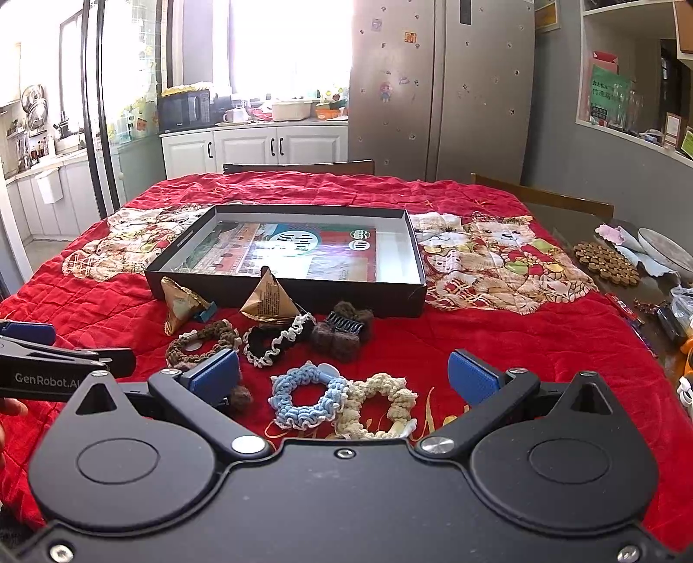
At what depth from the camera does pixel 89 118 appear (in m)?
1.262

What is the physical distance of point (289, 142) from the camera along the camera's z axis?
6.019 feet

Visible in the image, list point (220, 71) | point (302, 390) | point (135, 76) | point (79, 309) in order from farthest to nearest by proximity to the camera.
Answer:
point (220, 71), point (135, 76), point (79, 309), point (302, 390)

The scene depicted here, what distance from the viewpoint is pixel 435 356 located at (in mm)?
280

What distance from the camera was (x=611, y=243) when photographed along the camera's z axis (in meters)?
0.538

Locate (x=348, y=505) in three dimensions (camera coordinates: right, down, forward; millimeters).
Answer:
(1, 37, 41)

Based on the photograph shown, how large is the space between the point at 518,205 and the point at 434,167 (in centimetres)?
92.4

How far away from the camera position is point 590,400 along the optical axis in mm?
65

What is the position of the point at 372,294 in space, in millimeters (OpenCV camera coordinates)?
(27, 21, 314)

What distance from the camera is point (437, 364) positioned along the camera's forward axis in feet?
0.894

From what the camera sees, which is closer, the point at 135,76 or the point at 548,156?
the point at 548,156

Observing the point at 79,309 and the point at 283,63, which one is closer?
the point at 79,309

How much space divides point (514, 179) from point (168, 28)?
263.3 centimetres

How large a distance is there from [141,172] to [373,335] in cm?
229.7

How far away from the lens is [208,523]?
3.4cm

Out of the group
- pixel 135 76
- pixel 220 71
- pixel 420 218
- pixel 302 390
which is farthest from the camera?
pixel 220 71

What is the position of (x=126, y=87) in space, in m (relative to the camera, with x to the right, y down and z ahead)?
(-1.504, -1.280, 1.563)

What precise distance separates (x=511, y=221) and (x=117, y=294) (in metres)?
0.660

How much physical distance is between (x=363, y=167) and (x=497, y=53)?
1.032m

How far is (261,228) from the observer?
491mm

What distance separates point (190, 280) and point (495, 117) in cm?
152.6

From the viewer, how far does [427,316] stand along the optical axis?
32.9 centimetres

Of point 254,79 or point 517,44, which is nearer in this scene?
point 517,44
